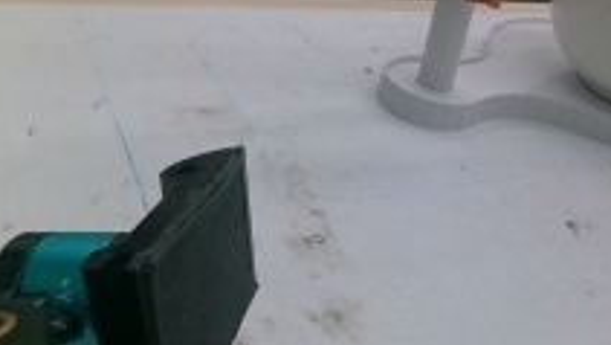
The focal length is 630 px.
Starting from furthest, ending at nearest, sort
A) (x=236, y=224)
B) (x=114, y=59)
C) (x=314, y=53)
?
(x=314, y=53) → (x=114, y=59) → (x=236, y=224)

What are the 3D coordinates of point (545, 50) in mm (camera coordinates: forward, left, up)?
(413, -165, 84)

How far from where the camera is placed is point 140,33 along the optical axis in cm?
37.2

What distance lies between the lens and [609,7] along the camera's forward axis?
0.314 meters

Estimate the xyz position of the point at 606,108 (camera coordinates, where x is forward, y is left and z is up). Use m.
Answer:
(0.346, -0.176, 0.038)

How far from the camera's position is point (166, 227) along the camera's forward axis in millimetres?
80

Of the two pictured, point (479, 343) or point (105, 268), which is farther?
point (479, 343)

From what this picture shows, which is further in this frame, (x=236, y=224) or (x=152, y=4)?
(x=152, y=4)

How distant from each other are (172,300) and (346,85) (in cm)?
28.8

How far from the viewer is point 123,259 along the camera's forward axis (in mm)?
75

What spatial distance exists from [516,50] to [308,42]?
0.449 ft

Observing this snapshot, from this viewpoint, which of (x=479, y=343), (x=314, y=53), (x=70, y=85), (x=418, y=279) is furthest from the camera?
(x=314, y=53)

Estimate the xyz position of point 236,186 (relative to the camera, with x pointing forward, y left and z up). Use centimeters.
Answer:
(9.8, 1.0, -0.2)

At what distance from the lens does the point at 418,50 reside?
41.3 cm

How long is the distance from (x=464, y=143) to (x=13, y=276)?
264mm

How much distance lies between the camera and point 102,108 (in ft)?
0.982

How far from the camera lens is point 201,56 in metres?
0.358

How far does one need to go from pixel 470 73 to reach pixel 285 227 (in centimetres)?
17.5

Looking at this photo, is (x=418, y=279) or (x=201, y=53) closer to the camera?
(x=418, y=279)

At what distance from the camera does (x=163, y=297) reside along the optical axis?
76 mm

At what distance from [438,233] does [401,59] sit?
0.454 ft

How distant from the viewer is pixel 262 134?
11.77 inches

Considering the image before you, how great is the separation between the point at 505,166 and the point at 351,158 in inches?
3.13
